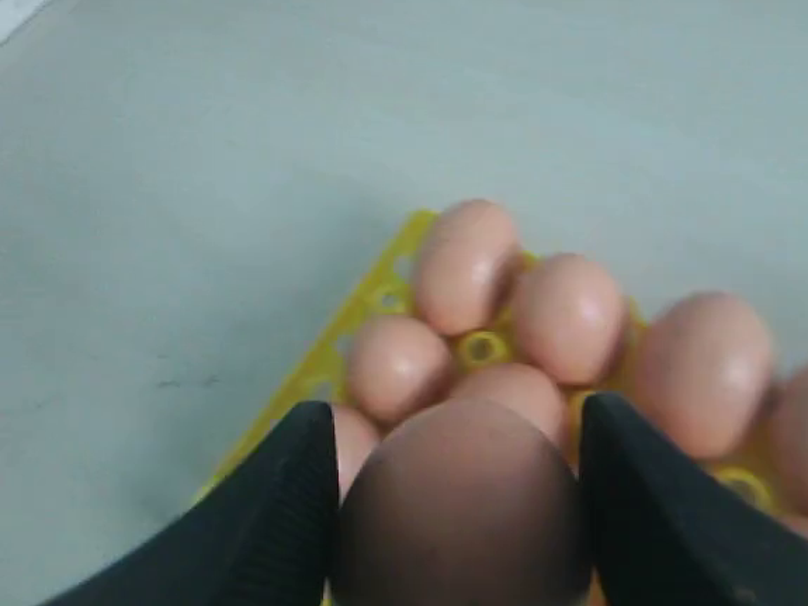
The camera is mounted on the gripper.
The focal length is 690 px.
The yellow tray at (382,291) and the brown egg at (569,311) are 8.9 cm apart.
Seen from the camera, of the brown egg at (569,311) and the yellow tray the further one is the yellow tray.
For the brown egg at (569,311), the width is 4.1 cm.
